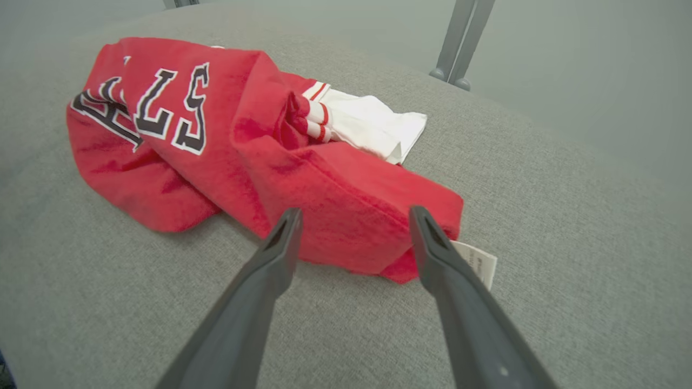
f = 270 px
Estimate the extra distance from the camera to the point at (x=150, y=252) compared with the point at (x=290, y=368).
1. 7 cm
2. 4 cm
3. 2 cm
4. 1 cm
2. 4 cm
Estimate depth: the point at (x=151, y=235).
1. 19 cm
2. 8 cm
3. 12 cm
1. 19 cm
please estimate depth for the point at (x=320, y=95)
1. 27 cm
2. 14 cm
1. 27 cm
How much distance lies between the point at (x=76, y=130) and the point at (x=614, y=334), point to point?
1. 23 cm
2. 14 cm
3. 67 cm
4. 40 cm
4. 40 cm
